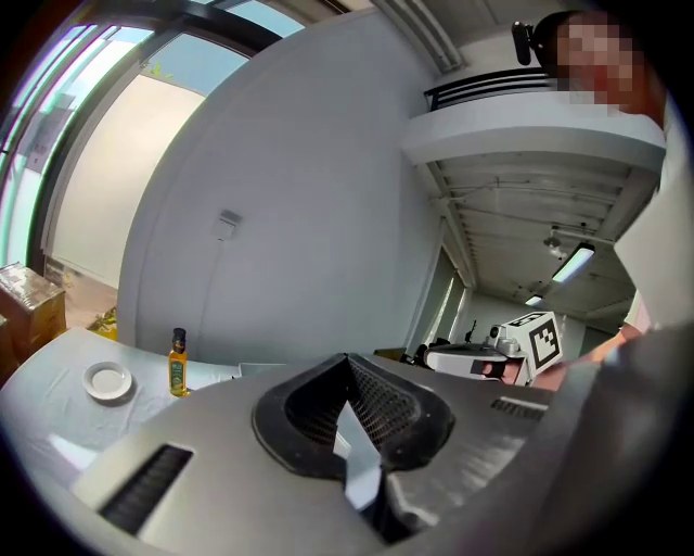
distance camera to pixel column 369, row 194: 103.6 cm
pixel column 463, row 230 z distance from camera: 227.0 cm
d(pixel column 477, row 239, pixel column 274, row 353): 318.5 cm
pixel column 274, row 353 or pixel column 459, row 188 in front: Pixel column 274, row 353
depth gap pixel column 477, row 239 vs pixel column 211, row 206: 178.8 cm
